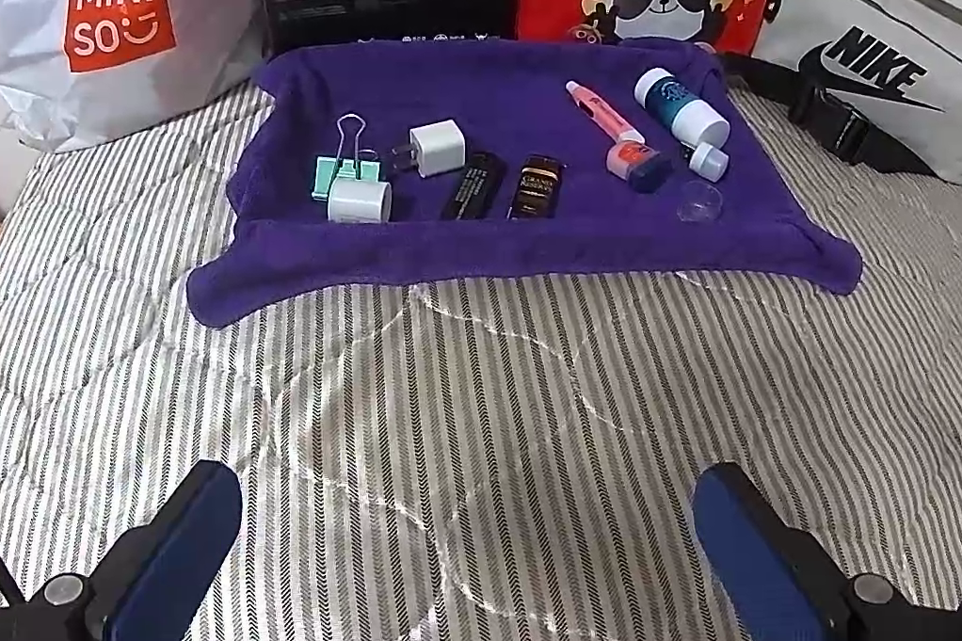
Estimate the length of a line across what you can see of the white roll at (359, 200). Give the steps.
Physical span: about 3.6 cm
Opposite edges: (328, 200), (391, 200)
Apparent span = 391 - 328 = 63 px
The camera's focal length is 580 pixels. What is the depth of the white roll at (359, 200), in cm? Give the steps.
Distance from the camera = focal length * physical span / apparent span = 580 * 3.6 / 63 = 33.1 cm
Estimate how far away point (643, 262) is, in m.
0.318
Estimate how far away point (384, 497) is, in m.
0.246
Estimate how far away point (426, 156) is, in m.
0.350
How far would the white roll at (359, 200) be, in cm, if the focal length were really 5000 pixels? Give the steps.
Distance from the camera = focal length * physical span / apparent span = 5000 * 3.6 / 63 = 285.7 cm
